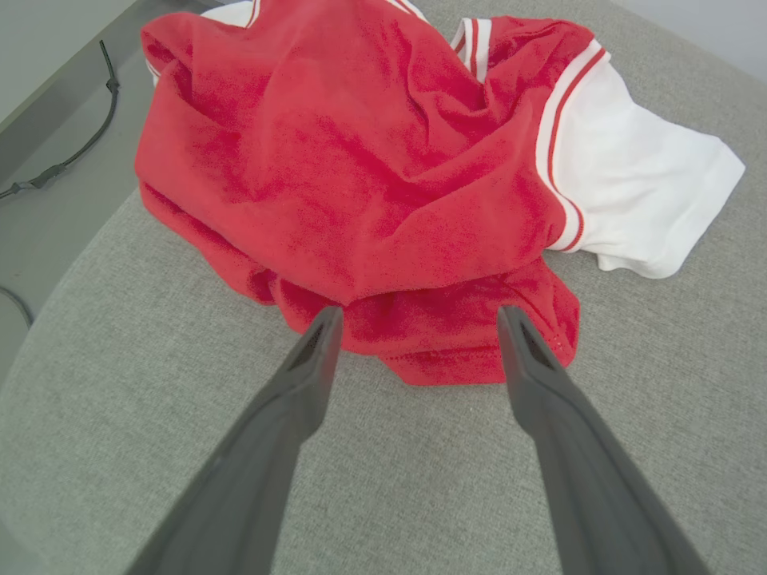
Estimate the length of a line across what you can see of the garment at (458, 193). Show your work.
Real size ≈ 28.1 cm
Opposite edges: (140, 178), (720, 207)
Size in pixels = √((720 − 140)² + (207 − 178)²) = 581 px
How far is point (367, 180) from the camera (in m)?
0.168
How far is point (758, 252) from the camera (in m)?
0.205
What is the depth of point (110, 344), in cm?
18.0
